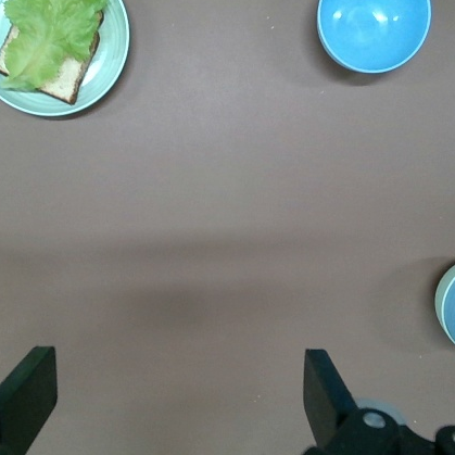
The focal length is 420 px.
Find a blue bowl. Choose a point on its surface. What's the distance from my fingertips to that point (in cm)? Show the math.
Where the fingertips would meet: at (182, 358), depth ≈ 16.4 cm
Blue bowl: at (375, 10), depth ≈ 52.1 cm
Ahead = object depth − fingertip depth = 52.1 − 16.4 = 35.7 cm
Right of the fingertips ≈ 21.8 cm
Down from the fingertips ≈ -29.8 cm
Total distance = √(ahead² + right² + down²) = √(35.7² + 21.8² + (-29.8)²) = 51.4 cm
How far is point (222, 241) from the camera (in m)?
0.56
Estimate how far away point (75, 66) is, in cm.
51.8
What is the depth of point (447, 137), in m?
0.56
